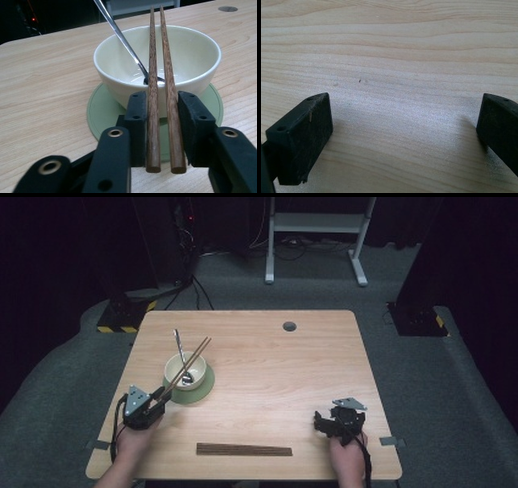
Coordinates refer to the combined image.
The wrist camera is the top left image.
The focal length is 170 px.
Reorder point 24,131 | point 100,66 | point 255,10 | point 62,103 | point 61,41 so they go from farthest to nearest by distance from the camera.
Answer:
point 255,10, point 61,41, point 62,103, point 24,131, point 100,66

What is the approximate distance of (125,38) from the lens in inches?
8.34

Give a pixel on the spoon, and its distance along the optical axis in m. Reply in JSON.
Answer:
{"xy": [129, 48], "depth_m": 0.200}

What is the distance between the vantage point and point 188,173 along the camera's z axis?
0.472 ft

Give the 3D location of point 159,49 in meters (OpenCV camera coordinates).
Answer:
(0.040, -0.061, 0.222)

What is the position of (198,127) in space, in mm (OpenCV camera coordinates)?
(29, 13, 69)

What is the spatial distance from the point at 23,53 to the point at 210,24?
0.391 metres

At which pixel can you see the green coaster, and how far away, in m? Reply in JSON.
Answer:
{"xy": [98, 116], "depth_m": 0.200}

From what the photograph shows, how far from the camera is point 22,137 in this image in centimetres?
19.7

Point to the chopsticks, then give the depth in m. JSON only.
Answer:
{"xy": [152, 81], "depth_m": 0.117}

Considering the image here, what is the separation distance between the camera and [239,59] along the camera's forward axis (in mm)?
260

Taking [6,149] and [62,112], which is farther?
[62,112]

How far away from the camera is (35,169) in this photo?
5.9cm

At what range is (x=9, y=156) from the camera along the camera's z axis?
0.181m

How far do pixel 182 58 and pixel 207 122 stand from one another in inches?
6.09

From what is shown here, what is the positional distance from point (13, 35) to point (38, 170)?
4.554 feet

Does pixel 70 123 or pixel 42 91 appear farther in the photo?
pixel 42 91

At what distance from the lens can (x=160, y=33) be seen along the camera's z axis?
0.213m

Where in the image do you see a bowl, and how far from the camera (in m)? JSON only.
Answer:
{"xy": [183, 60], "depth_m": 0.208}

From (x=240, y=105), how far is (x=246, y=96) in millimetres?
19

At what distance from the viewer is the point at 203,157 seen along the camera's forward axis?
7.4cm
